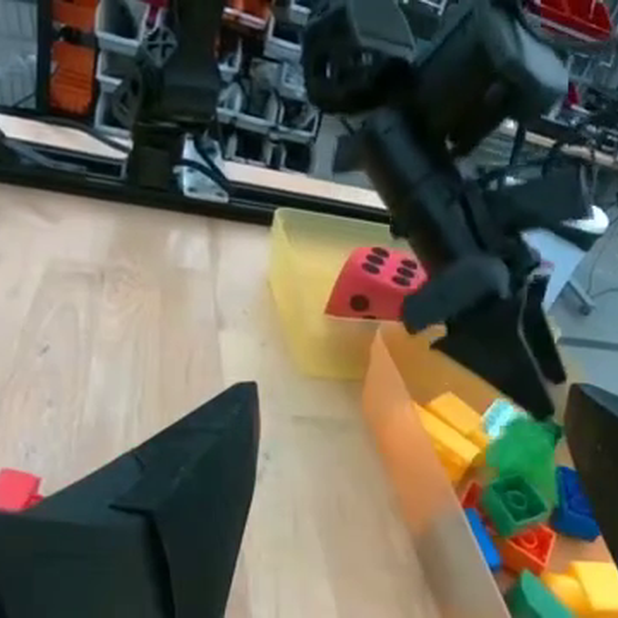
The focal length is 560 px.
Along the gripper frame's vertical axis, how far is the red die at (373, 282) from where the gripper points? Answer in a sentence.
Move 8.3 centimetres down.

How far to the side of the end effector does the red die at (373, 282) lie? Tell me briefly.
Just about 0.5 centimetres left.

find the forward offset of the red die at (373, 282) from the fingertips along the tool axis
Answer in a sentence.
I'd say 34.4 centimetres.

